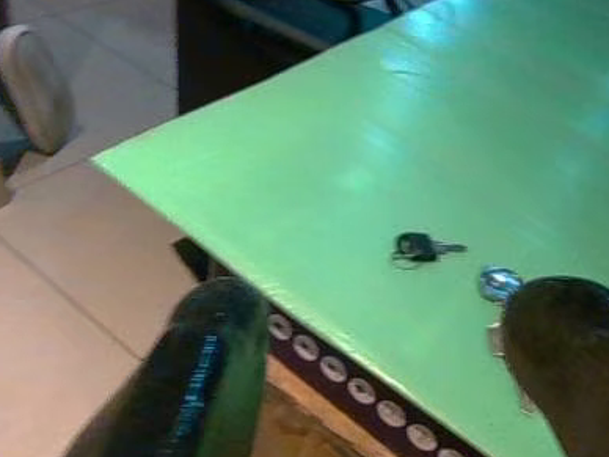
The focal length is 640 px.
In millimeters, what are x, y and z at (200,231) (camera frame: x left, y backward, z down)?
(52, -325, 2)

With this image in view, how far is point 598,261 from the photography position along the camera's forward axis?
0.345 metres

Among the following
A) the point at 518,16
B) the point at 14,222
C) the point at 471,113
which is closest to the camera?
the point at 471,113

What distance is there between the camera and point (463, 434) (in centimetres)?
26.1

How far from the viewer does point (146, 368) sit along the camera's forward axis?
7.5 centimetres

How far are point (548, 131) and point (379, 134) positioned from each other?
12.7cm

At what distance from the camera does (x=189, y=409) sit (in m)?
0.066

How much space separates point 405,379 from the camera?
10.91 inches

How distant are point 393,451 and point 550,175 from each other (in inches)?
8.23

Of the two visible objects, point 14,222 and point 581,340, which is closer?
point 581,340

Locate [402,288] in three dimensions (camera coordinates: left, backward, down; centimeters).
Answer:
(-4.9, -31.4, 3.0)

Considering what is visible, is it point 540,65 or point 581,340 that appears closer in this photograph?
point 581,340

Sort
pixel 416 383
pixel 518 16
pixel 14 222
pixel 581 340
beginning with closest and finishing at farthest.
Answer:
pixel 581 340, pixel 416 383, pixel 518 16, pixel 14 222

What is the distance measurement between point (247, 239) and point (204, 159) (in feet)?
0.216

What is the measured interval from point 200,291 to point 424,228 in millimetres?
265

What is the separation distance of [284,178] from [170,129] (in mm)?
75

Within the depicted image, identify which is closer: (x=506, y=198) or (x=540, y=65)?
(x=506, y=198)

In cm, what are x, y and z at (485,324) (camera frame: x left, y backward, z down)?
(-8.9, -30.4, 4.7)

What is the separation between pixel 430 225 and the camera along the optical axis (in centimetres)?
34.9

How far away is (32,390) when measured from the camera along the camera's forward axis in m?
0.835

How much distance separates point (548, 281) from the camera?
97 mm

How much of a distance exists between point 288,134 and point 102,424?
1.099 ft

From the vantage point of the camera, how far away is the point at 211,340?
0.077m
